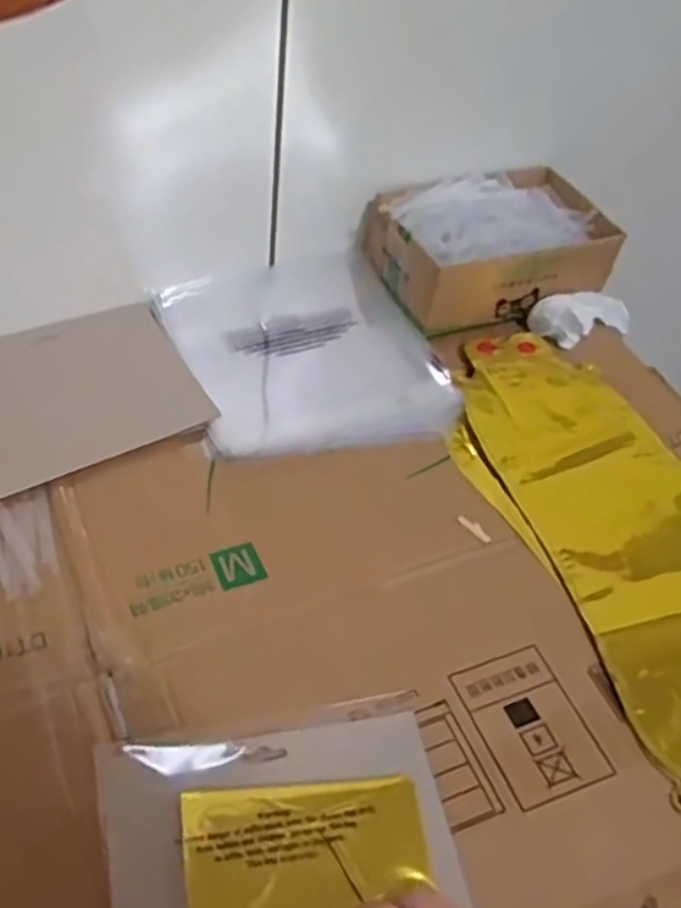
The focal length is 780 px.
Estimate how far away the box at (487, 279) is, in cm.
69.2
